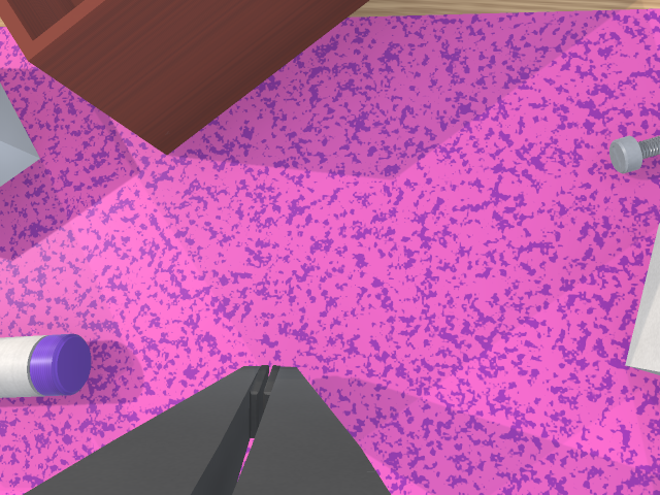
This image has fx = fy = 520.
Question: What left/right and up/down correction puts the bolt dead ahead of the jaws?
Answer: Move the gripper 96 millimetres right and 62 millimetres up.

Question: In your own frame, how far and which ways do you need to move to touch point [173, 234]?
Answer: Estimate: 33 millimetres left, 40 millimetres up and 26 millimetres forward.

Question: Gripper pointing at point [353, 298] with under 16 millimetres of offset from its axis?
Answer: Nope

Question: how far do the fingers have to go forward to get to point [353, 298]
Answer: Roughly 12 millimetres.

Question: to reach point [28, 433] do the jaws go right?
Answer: Nope

